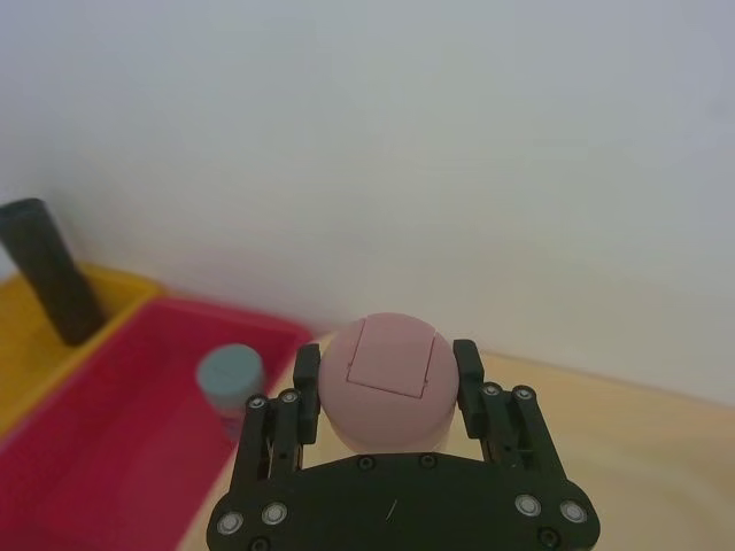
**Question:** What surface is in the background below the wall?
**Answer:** A pale beige tabletop

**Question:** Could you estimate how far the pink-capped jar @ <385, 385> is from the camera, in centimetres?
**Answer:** It's 15.4 cm away.

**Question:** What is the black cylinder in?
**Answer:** The black cylinder is in the yellow tray.

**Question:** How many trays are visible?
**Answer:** Two

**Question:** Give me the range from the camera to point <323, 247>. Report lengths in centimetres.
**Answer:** It's 36.3 cm away.

